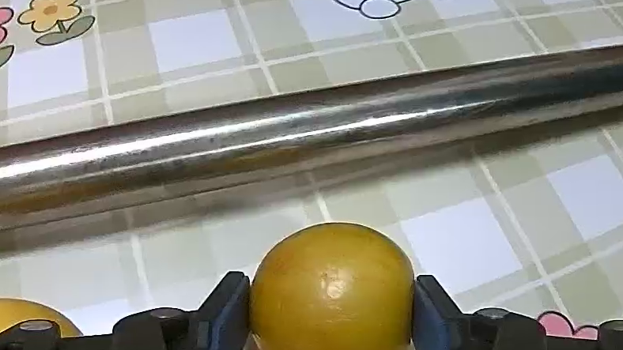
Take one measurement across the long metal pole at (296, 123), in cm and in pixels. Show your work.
Physical span ≈ 2.4 cm
Endpoints: (291, 95), (305, 169)
Span in the image = √((305 − 291)² + (169 − 95)²) = 75 px
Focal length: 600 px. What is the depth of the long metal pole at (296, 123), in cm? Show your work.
Distance from the camera = focal length × physical span / span in the image = 600 × 2.4 / 75 = 19.2 cm
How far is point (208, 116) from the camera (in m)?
0.19
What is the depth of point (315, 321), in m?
0.13
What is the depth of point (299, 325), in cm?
13.1
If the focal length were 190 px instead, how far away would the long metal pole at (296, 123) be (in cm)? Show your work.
Distance from the camera = focal length × physical span / span in the image = 190 × 2.4 / 75 = 6.1 cm
